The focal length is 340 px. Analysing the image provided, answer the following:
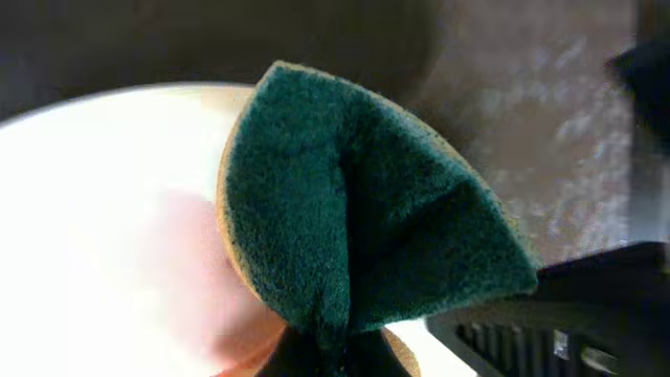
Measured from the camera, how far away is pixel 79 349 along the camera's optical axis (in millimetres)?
99

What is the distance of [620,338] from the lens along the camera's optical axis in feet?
0.295

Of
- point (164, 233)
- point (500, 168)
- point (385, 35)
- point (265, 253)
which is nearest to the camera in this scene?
point (265, 253)

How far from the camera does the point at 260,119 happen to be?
0.259 feet

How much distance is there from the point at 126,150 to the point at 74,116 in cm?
1.4

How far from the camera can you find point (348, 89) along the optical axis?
0.084 metres

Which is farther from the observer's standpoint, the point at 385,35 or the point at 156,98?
the point at 385,35

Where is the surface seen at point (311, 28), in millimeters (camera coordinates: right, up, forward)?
(-9, 57, 121)

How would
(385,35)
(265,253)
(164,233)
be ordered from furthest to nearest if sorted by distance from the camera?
1. (385,35)
2. (164,233)
3. (265,253)

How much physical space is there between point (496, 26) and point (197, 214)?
15.7cm

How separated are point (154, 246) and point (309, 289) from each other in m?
0.058

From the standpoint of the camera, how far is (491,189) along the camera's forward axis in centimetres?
16.9

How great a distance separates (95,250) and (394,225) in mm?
85

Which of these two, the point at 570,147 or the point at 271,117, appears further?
the point at 570,147

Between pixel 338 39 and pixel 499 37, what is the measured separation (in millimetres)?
87

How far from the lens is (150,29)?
0.100 m

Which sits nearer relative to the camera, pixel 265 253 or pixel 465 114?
pixel 265 253

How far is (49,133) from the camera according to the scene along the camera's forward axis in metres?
0.086

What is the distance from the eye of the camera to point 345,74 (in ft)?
0.422

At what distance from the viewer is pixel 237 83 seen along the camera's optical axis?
112 millimetres

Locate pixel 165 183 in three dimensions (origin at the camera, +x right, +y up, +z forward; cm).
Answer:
(-5.2, 0.2, 10.3)

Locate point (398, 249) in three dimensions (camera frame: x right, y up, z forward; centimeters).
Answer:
(1.5, -1.5, 8.4)

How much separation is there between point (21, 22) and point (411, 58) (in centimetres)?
12.6
